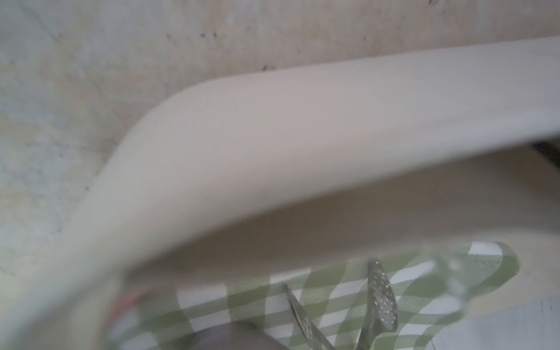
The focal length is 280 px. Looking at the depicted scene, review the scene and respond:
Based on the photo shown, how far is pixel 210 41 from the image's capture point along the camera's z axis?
0.275ft

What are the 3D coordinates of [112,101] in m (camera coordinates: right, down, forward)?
(-0.050, -0.020, 0.083)

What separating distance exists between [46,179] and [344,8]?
4.26 inches

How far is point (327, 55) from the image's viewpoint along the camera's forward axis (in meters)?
0.10

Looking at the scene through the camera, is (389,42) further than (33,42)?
Yes

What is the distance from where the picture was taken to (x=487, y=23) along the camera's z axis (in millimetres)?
109

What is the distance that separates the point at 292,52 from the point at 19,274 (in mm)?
128

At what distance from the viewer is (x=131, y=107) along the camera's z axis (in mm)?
86

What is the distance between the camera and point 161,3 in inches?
2.98

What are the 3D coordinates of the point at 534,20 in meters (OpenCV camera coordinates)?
(0.098, -0.056, 0.114)

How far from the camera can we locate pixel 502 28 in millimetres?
112

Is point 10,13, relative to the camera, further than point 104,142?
No

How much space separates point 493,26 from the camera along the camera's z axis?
11.0 centimetres

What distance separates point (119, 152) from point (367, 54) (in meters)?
0.09

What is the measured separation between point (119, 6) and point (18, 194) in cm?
6.6

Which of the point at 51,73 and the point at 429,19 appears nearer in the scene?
the point at 51,73

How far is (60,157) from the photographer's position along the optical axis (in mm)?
86

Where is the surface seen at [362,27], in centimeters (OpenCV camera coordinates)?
(2.7, -4.5, 9.5)

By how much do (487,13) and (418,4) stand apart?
0.101 ft

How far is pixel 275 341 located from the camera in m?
0.15

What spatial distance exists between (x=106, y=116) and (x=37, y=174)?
3.0cm
